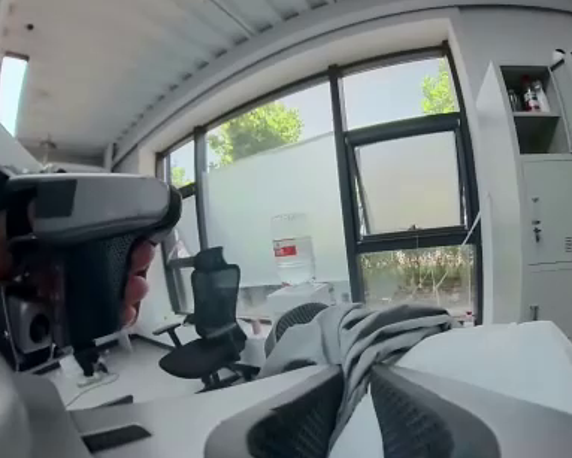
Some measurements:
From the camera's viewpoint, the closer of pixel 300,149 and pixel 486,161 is pixel 486,161.
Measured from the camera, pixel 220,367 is 5 ft away.
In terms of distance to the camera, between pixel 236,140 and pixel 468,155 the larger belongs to pixel 236,140.
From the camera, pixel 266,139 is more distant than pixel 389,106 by 2 ft.
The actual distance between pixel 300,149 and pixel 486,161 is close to 5 ft.
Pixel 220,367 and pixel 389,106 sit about 8 ft from each other.
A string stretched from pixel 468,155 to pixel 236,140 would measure 8 ft.
